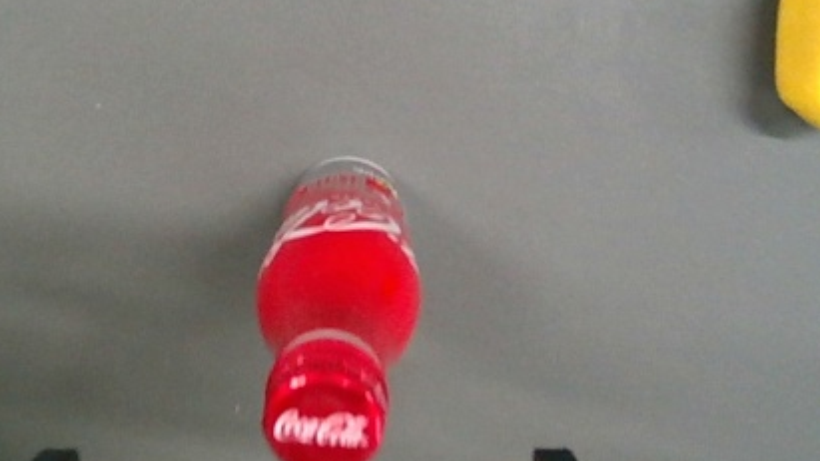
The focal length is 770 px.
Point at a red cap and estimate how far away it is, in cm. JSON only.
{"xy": [326, 388], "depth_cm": 16.6}
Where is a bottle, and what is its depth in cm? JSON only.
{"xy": [340, 288], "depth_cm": 20.8}
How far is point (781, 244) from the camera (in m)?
0.345
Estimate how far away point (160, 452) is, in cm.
37.0
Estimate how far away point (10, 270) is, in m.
0.351
